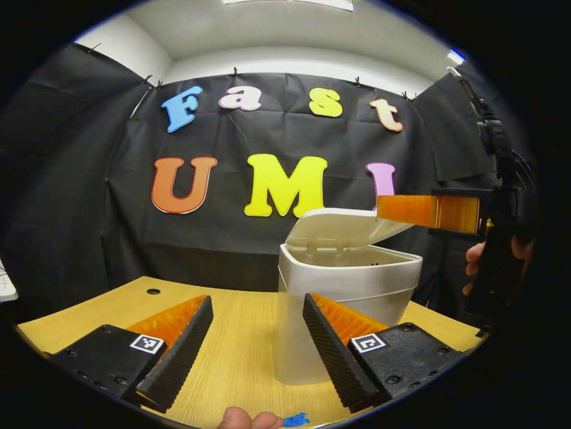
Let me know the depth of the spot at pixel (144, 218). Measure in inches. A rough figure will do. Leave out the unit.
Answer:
25
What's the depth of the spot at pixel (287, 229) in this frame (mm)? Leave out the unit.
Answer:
752
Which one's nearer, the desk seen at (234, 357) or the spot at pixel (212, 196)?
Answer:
desk seen at (234, 357)
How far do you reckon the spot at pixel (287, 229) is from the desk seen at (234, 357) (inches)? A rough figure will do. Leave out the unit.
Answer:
22
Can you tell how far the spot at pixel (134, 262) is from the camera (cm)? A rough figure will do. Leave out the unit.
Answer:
62
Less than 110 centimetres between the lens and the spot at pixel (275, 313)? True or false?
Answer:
true
